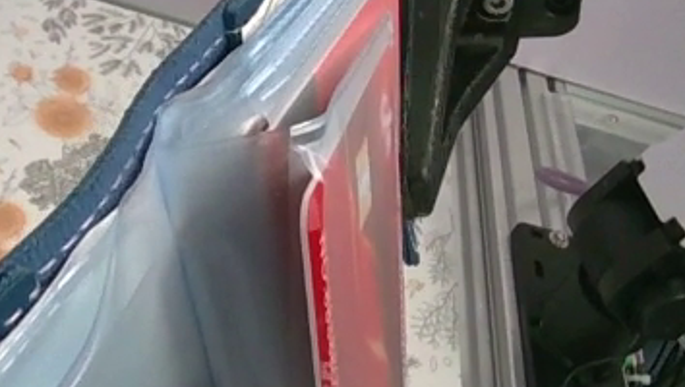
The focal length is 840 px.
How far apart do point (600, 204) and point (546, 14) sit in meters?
0.345

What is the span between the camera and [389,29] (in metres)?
0.131

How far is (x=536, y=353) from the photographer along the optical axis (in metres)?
0.593

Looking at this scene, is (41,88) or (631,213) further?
(41,88)

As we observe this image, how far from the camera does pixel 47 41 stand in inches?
25.23

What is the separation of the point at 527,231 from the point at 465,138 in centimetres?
10.9

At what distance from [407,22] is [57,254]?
100 mm

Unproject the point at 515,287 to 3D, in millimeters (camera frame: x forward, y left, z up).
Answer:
(638, -125, -69)

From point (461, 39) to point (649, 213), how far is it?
346mm

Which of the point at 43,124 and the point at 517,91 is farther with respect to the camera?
the point at 517,91

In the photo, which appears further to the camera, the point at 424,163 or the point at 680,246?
the point at 680,246

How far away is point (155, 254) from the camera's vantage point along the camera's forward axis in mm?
86

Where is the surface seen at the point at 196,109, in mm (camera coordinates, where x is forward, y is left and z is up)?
(88, 16, 9)

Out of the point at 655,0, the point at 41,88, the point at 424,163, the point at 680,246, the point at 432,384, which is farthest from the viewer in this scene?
the point at 655,0

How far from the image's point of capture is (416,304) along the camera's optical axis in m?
0.597

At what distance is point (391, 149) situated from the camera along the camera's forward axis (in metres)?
0.139

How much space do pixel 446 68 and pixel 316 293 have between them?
2.69 inches

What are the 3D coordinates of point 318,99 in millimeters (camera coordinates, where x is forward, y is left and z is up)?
(102, 3, 11)

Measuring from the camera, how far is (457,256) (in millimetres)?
642

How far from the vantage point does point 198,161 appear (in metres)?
0.089

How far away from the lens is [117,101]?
623 mm

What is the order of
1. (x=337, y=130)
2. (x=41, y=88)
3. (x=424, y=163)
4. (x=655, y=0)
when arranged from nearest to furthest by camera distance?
(x=337, y=130) → (x=424, y=163) → (x=41, y=88) → (x=655, y=0)

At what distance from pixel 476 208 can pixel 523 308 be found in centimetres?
10.1
